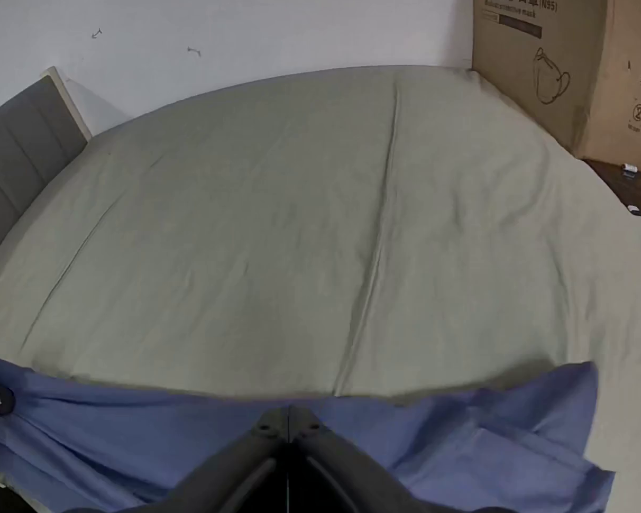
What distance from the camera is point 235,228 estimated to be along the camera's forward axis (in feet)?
1.266

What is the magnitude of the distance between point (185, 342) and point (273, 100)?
0.670m

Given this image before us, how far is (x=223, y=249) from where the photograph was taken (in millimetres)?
362

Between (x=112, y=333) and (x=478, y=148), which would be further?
(x=478, y=148)

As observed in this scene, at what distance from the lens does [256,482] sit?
59 mm

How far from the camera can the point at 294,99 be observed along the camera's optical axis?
0.706 meters

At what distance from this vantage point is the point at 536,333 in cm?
24.3

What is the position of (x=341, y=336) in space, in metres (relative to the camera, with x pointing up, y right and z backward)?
(-0.072, 0.020, -0.267)

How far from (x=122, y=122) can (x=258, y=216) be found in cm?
105.5

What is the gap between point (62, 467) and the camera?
0.182m

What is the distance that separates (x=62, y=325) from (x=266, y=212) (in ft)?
1.111

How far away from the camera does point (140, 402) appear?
0.770 feet

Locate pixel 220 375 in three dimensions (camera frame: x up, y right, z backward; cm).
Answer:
(-10.9, -9.1, -25.1)

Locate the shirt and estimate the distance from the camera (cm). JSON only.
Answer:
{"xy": [118, 424], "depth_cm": 21.8}

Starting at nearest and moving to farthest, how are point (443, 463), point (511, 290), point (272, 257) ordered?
point (443, 463) < point (511, 290) < point (272, 257)

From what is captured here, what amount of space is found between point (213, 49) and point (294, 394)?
3.503 feet

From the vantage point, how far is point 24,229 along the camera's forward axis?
0.558 m

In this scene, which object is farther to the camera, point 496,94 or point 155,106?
point 155,106
